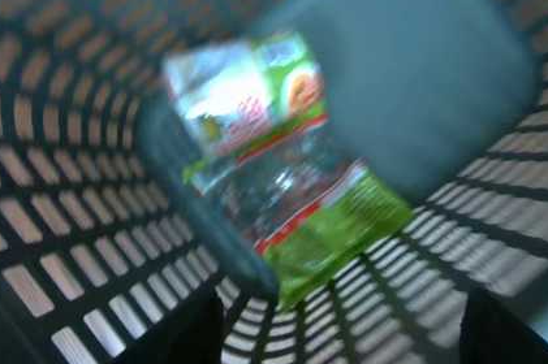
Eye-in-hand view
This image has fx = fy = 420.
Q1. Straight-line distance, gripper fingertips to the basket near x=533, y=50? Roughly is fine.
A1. 38 centimeters

